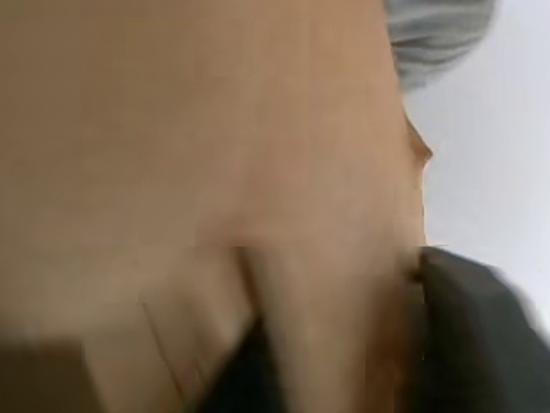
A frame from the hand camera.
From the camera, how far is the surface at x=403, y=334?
Estimated at 74 millimeters.

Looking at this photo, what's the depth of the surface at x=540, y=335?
Looks like 67 millimeters.

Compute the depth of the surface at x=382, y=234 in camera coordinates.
Around 78 millimeters.

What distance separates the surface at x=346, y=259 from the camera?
Somewhere near 72 millimeters.

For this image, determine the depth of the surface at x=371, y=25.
Estimated at 96 millimeters.

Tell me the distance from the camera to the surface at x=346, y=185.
77 millimeters or so.

